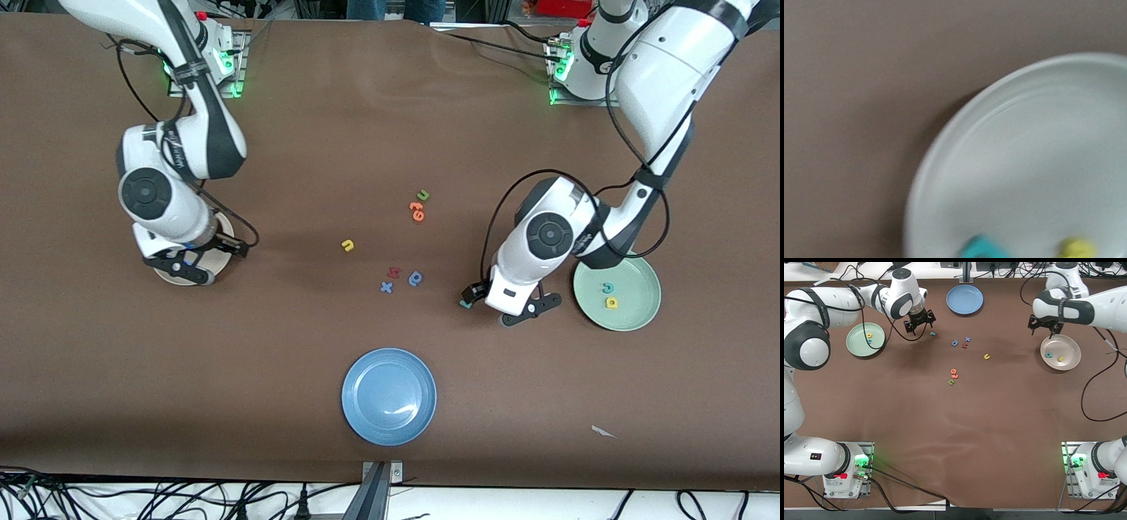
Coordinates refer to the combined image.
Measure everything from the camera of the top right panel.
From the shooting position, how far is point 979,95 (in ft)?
0.76

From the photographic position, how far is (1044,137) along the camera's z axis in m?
0.26

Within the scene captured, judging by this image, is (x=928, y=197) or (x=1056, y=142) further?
(x=1056, y=142)

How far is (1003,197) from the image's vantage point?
0.26m

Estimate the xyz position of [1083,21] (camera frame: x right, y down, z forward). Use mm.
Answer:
(75, -63, 268)

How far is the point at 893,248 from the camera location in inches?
10.11

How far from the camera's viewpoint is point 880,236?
0.834 ft

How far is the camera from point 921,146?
25.4cm

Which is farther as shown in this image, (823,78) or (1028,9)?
(1028,9)

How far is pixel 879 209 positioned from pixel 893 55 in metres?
0.09

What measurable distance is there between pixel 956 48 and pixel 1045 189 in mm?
104

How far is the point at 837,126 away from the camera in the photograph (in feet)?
0.79

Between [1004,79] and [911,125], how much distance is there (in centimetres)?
6.0

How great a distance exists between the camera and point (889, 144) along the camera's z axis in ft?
0.82

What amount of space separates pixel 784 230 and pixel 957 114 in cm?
12.6

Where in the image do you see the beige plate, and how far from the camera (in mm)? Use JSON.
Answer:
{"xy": [1116, 134], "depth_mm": 274}

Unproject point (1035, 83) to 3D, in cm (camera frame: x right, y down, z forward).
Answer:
(4.5, -2.5, 25.0)

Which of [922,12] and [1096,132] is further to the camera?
[1096,132]
